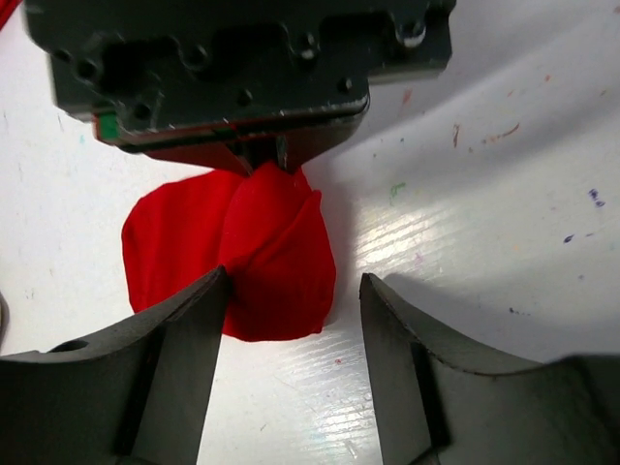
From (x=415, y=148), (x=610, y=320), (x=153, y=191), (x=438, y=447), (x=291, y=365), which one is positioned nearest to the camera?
(x=438, y=447)

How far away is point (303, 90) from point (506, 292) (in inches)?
4.28

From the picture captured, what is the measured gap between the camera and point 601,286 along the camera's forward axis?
0.125 m

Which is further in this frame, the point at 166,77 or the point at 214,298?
the point at 214,298

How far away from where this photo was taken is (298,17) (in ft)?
0.230

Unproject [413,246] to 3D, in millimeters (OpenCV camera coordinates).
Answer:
(43, 5, 156)

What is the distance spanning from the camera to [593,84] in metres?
0.129

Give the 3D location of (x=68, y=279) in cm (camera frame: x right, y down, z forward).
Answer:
(-17.3, 3.2, 27.1)

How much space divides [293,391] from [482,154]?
0.134 meters

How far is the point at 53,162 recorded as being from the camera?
28.8 cm

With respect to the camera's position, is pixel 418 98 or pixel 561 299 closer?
pixel 561 299

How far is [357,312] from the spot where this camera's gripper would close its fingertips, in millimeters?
36

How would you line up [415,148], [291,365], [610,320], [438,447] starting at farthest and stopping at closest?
[291,365] > [415,148] > [610,320] > [438,447]

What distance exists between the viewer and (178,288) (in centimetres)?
20.5

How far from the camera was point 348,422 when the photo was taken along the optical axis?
0.166 m

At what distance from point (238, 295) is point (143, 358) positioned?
0.074 meters

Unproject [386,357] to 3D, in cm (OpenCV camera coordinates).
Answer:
(2.1, 3.3, 10.1)

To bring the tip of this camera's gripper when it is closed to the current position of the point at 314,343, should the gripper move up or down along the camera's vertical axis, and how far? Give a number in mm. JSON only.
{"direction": "down", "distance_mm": 32}

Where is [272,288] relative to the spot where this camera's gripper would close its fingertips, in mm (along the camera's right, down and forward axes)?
(-8, 3, -3)

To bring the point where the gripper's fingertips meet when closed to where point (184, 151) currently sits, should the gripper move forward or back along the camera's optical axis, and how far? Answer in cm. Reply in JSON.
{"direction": "back", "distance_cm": 5.3}

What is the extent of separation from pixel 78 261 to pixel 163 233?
102mm

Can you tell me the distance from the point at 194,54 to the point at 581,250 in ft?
0.442

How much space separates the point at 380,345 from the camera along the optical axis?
110 millimetres

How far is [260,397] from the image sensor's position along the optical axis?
0.618 ft

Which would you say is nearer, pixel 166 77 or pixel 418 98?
pixel 166 77

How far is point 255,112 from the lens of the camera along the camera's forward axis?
77mm

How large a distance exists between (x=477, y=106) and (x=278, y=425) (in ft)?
0.549
